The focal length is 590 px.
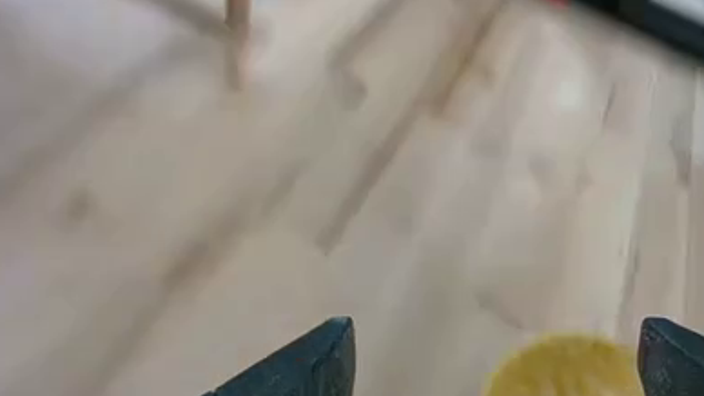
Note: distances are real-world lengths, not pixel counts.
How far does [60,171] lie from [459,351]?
24.2cm

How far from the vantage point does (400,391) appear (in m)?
0.295

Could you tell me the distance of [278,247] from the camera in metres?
0.343

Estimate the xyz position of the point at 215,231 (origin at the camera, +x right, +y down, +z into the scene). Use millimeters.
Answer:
(-75, 19, 344)

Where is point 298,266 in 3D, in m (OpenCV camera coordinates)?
(-0.029, 0.039, 0.337)

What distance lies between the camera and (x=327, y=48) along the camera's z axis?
0.481 metres

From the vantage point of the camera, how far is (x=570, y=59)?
0.546m

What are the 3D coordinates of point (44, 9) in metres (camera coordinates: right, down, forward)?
(-0.205, -0.126, 0.444)

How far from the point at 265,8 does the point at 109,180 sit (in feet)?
0.701

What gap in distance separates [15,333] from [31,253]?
0.045m

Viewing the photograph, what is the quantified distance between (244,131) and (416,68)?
0.161 m

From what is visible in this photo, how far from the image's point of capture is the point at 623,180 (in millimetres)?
441

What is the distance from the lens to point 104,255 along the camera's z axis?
0.322 meters

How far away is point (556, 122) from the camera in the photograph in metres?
0.474

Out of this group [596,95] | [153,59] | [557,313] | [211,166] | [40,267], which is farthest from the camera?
[596,95]

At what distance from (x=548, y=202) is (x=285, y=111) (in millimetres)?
195

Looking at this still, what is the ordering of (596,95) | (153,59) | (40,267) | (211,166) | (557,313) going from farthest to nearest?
(596,95) → (153,59) → (211,166) → (557,313) → (40,267)

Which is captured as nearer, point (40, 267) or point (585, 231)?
point (40, 267)

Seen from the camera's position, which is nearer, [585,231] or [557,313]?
[557,313]

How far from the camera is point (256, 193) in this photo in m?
0.368

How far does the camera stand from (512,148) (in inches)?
17.38

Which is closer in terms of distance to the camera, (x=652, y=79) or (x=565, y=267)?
(x=565, y=267)

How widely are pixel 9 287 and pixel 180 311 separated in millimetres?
77
